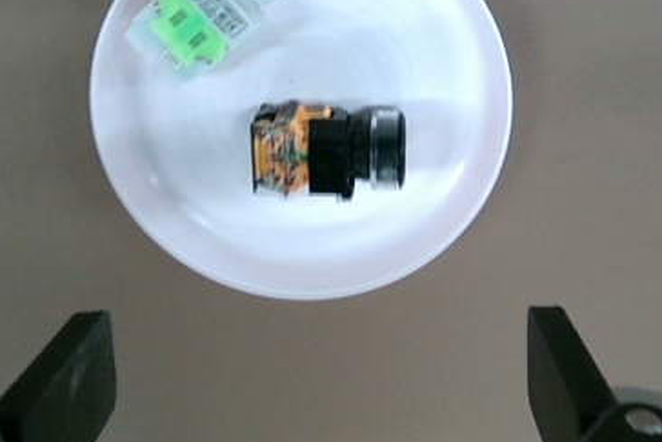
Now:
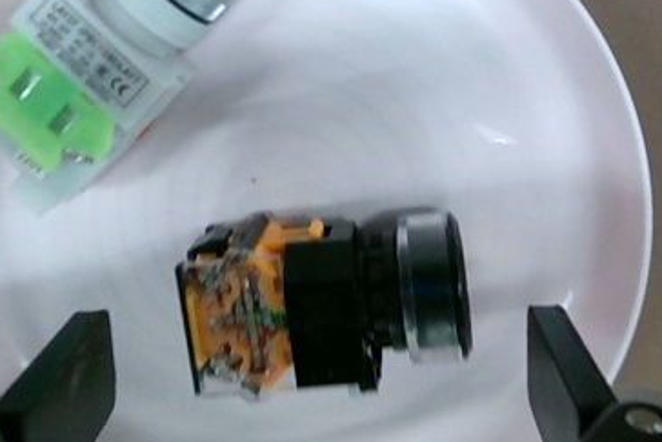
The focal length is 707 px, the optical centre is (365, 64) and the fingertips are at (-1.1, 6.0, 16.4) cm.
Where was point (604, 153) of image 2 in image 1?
[490, 88]
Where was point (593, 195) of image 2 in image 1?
[481, 110]
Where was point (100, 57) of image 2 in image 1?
[222, 8]
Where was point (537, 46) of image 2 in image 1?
[461, 24]
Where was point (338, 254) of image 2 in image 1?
[338, 127]
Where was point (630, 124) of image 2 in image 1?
[505, 74]
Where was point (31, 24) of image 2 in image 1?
out of view
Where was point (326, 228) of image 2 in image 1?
[332, 112]
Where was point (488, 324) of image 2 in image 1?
[415, 174]
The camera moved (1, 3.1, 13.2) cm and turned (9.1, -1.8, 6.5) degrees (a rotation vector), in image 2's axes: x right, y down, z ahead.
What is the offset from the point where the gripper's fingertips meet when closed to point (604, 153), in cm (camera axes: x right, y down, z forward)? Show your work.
Match in image 1: (490, 88)
Lens distortion: small
Without the rotation = (490, 88) rotated by (-9.1, 1.8, -6.5) degrees = (524, 186)
Shift in x = 524 − 604 = -80 px
Pixels from centre = 524 − 365 = 159 px
Depth = (focal length × move right − pixels from centre × move ahead) ÷ shift = (707 × 1 − 159 × 13.2) ÷ (-80) = (707 − 2098.8) ÷ (-80) = -1391.8 ÷ (-80) = 17.4 cm
Right of the camera = (x − centre x) × depth ÷ focal length = (604 − 365) × 17.4 ÷ 707 = 5.9 cm
Down from the camera = (y − centre y) × depth ÷ focal length = (153 − 64) × 17.4 ÷ 707 = 2.2 cm
Offset = (right, down, depth) − fingertips = (5.9, 2.2, 17.4) − (-1.1, 6.0, 16.4) = (7.0, -3.8, 1.0) cm
Would the fingertips close on that exact spot? no
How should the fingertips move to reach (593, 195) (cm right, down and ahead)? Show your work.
Match in image 1: (481, 110)
Lens distortion: small
Without the rotation = (481, 110) rotated by (-9.1, 1.8, -6.5) degrees = (518, 210)
Shift in x = 518 − 593 = -75 px
Pixels from centre = 518 − 365 = 153 px
Depth = (focal length × move right − pixels from centre × move ahead) ÷ shift = (707 × 1 − 153 × 13.2) ÷ (-75) = (707 − 2019.6) ÷ (-75) = -1312.6 ÷ (-75) = 17.5 cm
Right of the camera = (x − centre x) × depth ÷ focal length = (593 − 365) × 17.5 ÷ 707 = 5.6 cm
Down from the camera = (y − centre y) × depth ÷ focal length = (195 − 64) × 17.5 ÷ 707 = 3.2 cm
Offset = (right, down, depth) − fingertips = (5.6, 3.2, 17.5) − (-1.1, 6.0, 16.4) = (6.7, -2.8, 1.1) cm
Would the fingertips close on that exact spot? no
